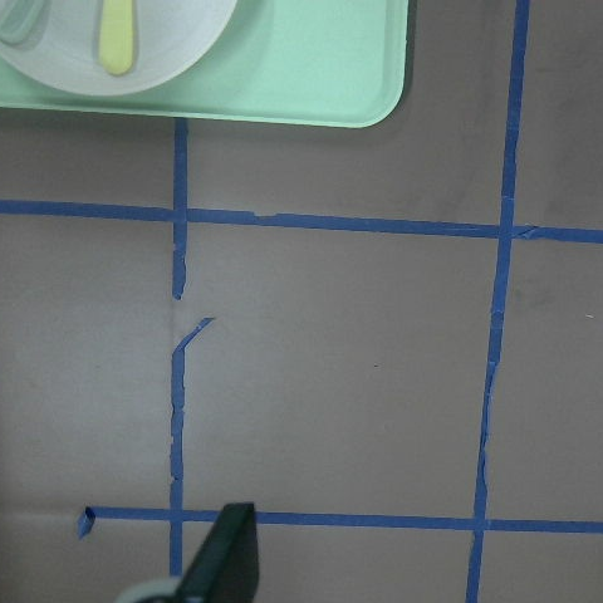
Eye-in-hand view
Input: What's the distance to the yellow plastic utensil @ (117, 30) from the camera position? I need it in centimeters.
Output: 40.4 cm
